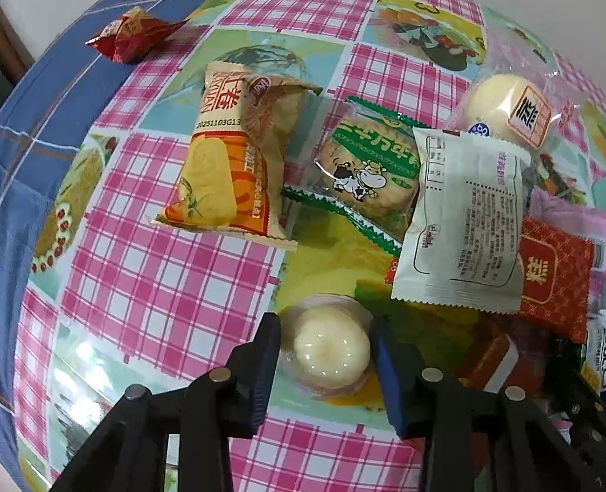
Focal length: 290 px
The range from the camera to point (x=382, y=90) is 7 in.
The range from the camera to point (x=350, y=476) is 4 in.
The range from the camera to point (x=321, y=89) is 5 in.
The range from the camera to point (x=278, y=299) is 5 in.
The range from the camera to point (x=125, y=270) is 5 in.
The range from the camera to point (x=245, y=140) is 4 in.
